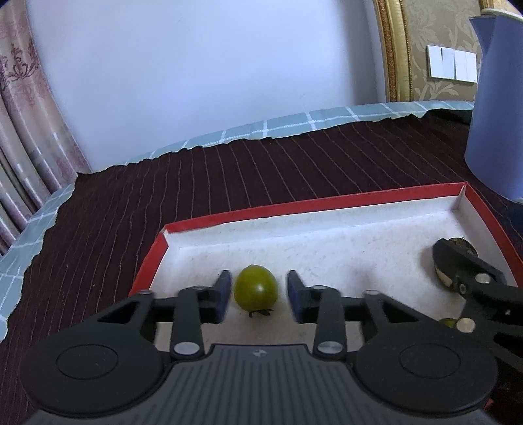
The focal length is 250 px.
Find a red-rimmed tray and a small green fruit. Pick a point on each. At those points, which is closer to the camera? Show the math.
Red-rimmed tray: at (327, 204), depth ~ 21.0 cm
Small green fruit: at (256, 292), depth ~ 16.7 cm
Compare the depths: 16.7 < 21.0
Answer: small green fruit
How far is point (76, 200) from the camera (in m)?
0.45
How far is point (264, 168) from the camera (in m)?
0.34
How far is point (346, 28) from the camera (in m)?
0.49
